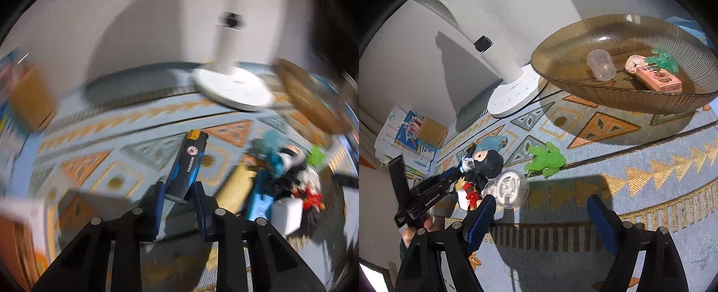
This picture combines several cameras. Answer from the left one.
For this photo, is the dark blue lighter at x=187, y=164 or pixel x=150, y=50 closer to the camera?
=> The dark blue lighter at x=187, y=164.
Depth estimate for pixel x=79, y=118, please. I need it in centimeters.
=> 18.7 centimeters.
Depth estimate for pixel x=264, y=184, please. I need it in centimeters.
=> 11.1 centimeters.
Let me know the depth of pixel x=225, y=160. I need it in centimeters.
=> 14.7 centimeters.
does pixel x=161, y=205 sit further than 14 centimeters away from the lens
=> No.
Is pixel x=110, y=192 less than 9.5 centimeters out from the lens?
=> No.
